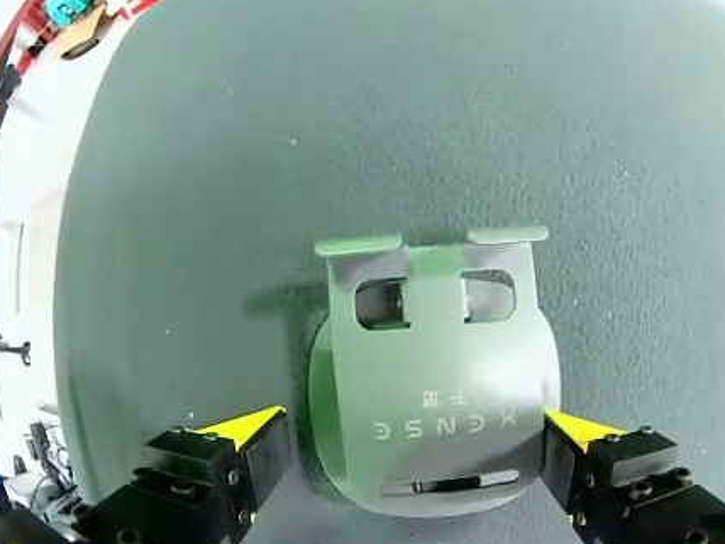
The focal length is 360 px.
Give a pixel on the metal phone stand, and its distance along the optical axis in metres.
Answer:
(427, 382), 0.093 metres

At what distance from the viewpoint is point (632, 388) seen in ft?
0.323

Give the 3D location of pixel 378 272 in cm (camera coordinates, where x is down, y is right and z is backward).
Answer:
(0.0, 0.4, -9.8)

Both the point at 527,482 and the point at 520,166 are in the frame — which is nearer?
the point at 527,482

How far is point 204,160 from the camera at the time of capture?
13.2 cm

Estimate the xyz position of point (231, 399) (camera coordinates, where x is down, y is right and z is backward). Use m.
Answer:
(0.045, -0.049, -0.118)

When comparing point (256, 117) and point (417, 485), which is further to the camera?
point (256, 117)

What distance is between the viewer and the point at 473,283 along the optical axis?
10.2 centimetres

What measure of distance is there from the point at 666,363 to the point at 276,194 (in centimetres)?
16.2

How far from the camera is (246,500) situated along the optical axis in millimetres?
75

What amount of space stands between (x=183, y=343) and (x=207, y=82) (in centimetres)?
11.4

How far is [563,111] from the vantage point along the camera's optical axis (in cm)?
11.5

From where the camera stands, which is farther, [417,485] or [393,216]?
[393,216]

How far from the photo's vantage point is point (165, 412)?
0.122m

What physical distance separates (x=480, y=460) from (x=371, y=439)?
0.104 ft

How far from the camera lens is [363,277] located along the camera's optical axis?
99 mm

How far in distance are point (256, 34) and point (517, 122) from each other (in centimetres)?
12.6

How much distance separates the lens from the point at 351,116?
12.5cm
